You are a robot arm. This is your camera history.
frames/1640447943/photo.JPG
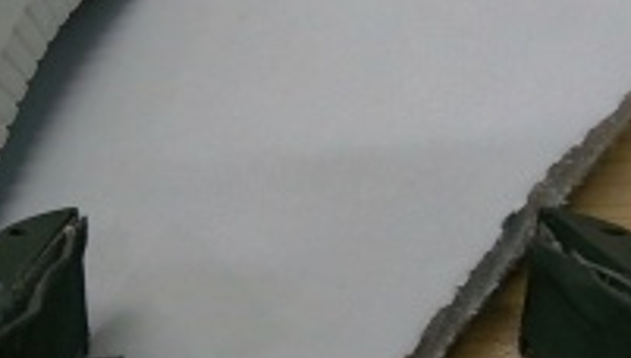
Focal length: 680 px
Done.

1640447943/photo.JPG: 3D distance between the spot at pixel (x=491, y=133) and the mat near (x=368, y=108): 2 centimetres
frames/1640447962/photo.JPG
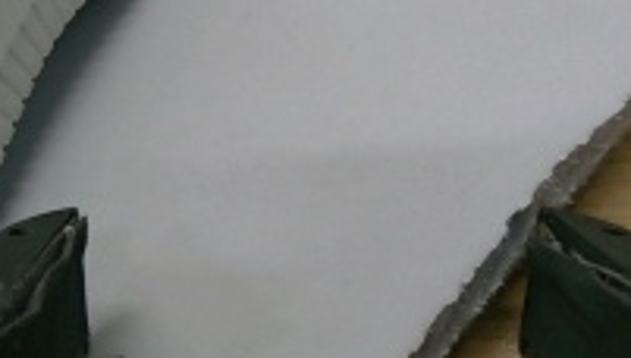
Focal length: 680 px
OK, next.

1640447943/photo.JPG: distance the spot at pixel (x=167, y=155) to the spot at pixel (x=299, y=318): 5 centimetres
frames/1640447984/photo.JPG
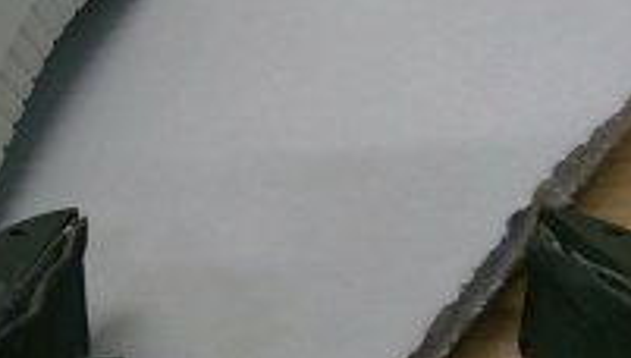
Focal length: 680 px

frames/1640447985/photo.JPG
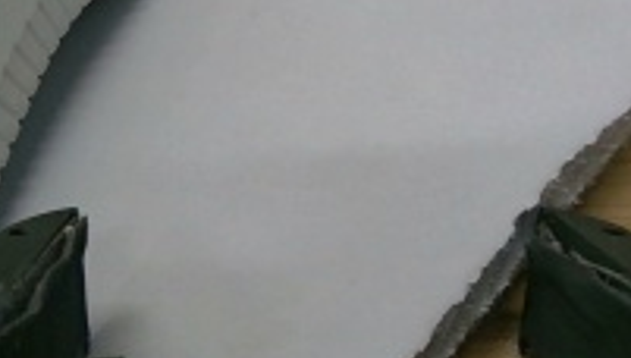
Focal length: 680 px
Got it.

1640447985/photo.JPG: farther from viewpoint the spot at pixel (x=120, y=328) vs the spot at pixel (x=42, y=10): the spot at pixel (x=42, y=10)
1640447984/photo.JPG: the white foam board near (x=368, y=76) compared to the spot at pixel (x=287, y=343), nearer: the spot at pixel (x=287, y=343)
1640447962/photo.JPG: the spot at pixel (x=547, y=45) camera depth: 12 centimetres
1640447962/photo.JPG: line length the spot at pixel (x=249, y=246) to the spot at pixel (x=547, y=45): 6 centimetres
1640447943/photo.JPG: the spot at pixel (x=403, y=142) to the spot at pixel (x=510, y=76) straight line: 2 centimetres
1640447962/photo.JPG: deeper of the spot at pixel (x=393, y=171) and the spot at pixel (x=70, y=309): the spot at pixel (x=393, y=171)
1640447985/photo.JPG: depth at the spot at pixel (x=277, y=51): 14 centimetres
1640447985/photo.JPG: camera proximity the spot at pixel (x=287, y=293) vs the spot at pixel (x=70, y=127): the spot at pixel (x=287, y=293)
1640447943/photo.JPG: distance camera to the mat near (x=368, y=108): 12 centimetres
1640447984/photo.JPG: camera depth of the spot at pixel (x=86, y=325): 10 centimetres
